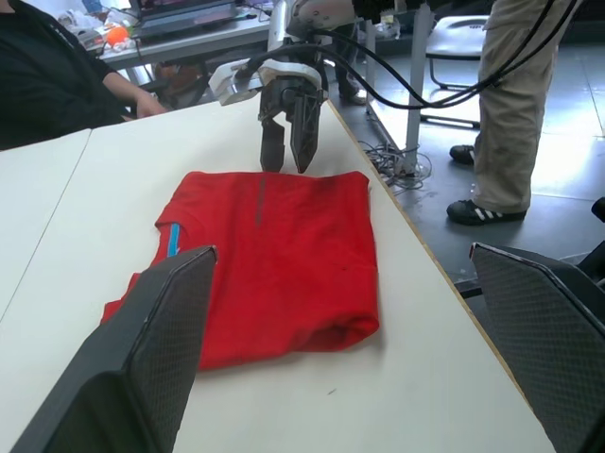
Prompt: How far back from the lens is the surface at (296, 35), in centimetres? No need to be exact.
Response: ~38 centimetres

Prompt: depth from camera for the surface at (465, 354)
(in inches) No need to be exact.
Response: ~10 inches

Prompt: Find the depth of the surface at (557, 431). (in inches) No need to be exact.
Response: ~3 inches

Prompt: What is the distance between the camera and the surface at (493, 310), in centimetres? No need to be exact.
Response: ~9 centimetres

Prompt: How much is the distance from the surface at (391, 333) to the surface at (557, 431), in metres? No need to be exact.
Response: ~0.20 metres

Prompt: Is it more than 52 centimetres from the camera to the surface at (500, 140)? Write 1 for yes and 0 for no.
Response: 1

